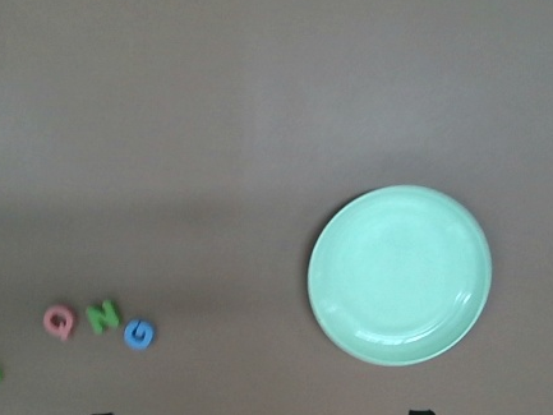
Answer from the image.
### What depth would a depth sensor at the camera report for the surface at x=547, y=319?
About 55.1 cm.

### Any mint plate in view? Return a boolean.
True

